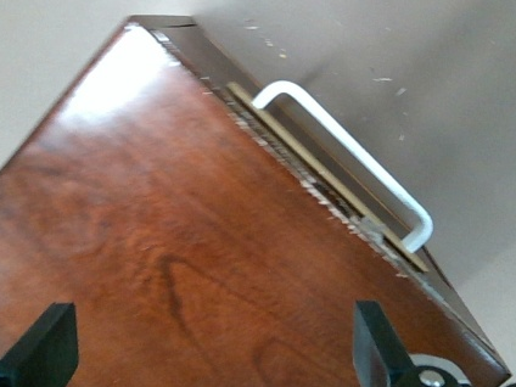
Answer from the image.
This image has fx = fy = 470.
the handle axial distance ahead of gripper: 189 millimeters
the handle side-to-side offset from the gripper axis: 140 millimeters to the right
